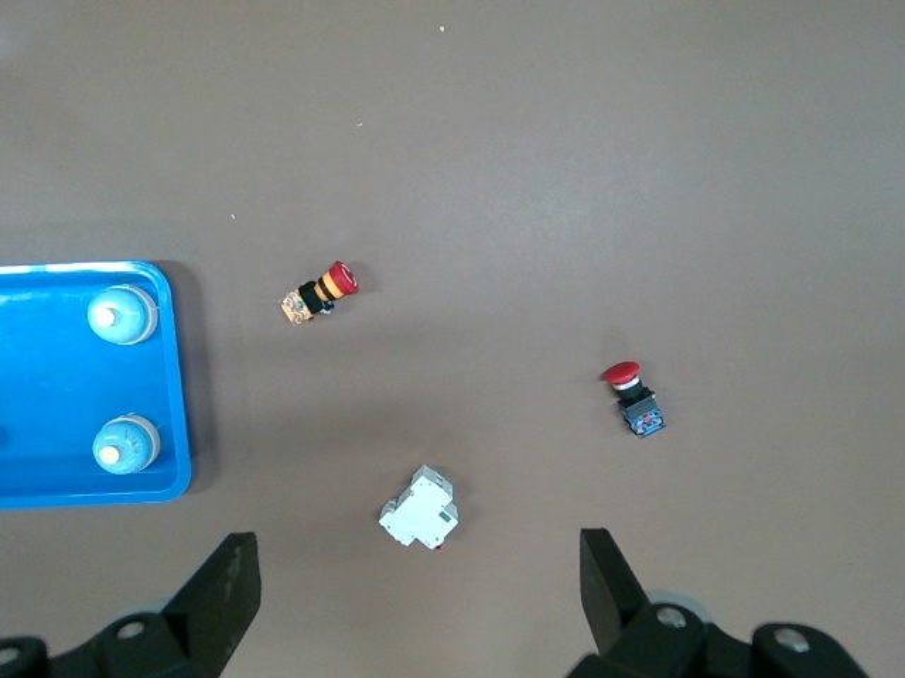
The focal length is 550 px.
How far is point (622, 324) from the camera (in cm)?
59.9
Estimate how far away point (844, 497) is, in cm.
62.7
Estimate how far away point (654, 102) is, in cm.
56.8
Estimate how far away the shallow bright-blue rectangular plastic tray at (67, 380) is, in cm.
59.4
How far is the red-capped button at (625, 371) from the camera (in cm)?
58.1
